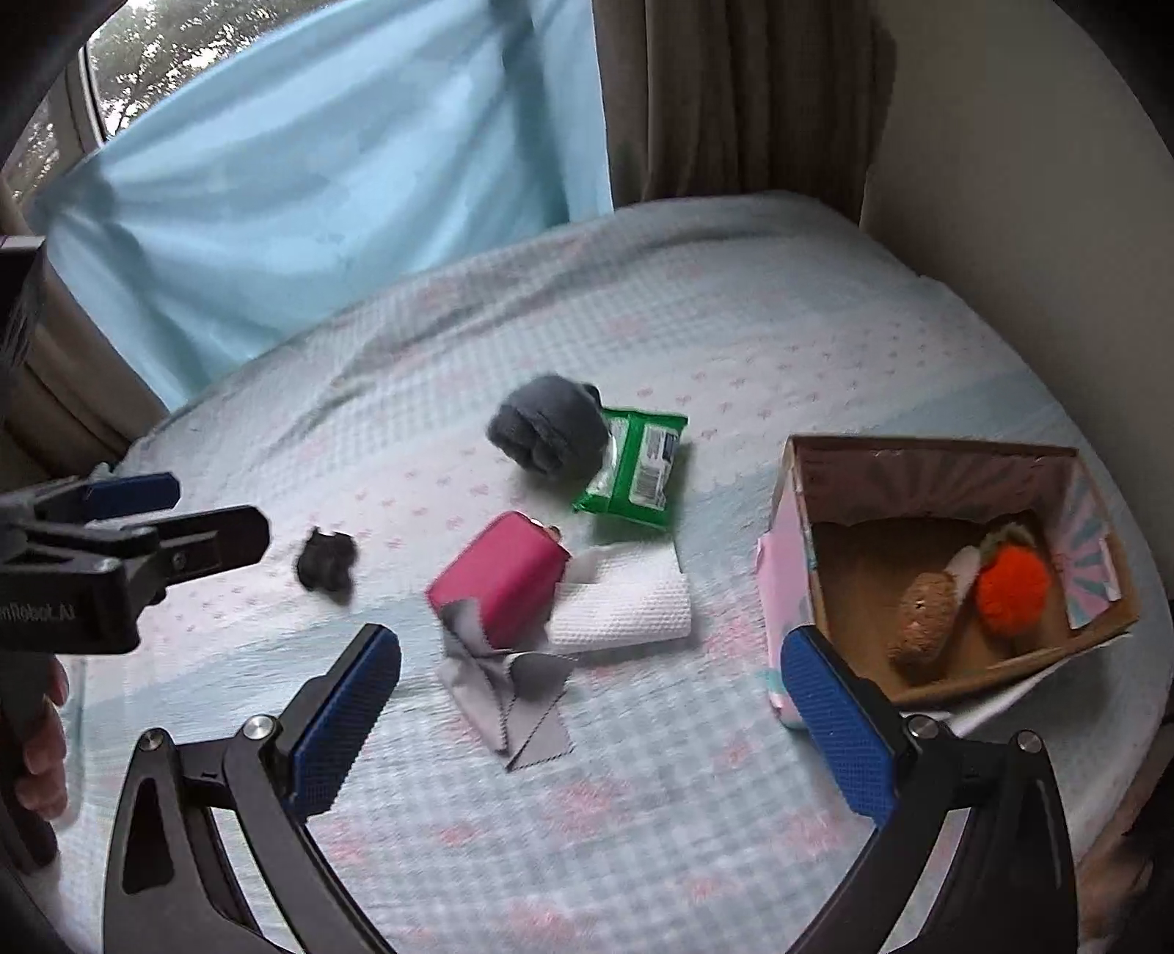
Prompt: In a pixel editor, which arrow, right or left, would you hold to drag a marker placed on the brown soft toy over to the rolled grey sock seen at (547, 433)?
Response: left

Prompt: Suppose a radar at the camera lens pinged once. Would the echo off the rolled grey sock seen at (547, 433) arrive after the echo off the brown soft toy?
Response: yes

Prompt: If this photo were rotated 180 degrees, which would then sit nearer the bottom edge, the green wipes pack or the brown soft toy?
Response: the green wipes pack

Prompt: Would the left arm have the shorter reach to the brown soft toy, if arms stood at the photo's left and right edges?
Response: no

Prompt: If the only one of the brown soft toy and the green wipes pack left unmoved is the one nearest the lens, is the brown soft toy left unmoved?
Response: yes

